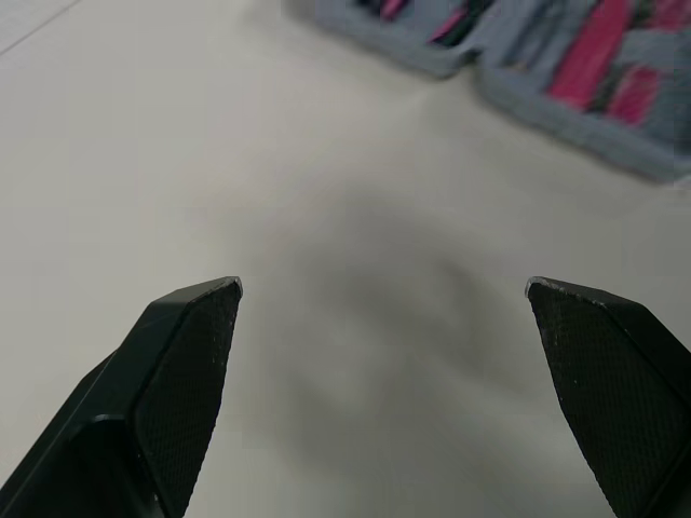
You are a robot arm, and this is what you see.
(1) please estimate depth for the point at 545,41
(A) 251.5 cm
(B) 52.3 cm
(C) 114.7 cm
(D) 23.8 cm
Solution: (D)
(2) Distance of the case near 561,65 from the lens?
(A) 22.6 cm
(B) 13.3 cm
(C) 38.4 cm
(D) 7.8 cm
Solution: (A)
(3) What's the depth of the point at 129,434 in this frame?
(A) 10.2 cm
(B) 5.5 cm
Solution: (B)
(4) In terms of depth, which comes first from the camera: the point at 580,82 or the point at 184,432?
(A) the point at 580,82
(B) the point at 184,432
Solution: (B)
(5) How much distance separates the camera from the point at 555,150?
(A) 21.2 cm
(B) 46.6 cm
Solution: (A)
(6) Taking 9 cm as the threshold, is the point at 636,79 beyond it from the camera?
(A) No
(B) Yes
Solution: (B)
